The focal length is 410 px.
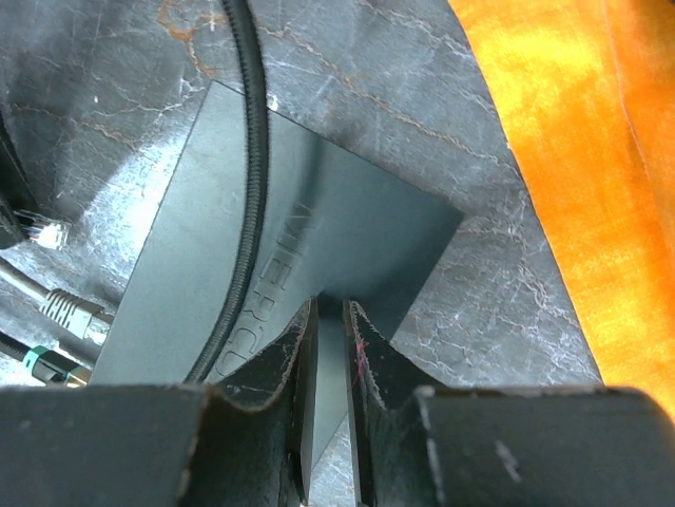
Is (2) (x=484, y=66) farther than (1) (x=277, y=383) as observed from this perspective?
Yes

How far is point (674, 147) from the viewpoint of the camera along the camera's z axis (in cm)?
12.5

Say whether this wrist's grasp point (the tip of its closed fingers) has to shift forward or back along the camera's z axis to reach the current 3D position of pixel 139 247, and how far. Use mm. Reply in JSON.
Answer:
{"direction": "forward", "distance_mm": 33}

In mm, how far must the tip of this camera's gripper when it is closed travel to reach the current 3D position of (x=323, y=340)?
14

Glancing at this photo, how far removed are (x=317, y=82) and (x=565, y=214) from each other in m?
0.111

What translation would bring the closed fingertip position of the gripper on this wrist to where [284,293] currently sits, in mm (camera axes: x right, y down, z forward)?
(-17, -6, 5)

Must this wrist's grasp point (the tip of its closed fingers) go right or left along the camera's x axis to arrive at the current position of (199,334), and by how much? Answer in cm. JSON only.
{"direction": "left", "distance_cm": 5.1}

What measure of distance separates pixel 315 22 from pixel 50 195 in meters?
0.137

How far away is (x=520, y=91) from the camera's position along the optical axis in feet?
0.503

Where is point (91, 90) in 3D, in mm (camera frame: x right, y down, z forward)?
(-102, -68, 170)

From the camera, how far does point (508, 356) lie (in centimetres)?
17.8

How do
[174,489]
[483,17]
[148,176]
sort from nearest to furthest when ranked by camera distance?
[174,489], [483,17], [148,176]

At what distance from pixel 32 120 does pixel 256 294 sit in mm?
125

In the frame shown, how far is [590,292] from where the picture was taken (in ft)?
0.545

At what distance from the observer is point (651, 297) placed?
16.5 centimetres

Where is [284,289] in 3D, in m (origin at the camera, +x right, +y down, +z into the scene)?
(-0.019, 0.013, 0.153)

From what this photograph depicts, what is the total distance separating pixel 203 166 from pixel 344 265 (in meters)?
0.062

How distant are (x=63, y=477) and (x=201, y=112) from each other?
13.3 cm

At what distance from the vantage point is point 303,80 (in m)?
0.162

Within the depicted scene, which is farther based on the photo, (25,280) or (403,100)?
(25,280)

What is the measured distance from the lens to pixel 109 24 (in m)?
0.164

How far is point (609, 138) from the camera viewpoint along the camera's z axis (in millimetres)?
156

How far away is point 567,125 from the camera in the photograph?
0.509 ft

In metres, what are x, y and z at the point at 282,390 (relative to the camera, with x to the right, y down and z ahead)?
(-0.009, 0.024, 0.073)

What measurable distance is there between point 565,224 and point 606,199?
0.018m

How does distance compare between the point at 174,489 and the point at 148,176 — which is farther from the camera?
the point at 148,176

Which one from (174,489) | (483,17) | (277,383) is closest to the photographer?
(174,489)
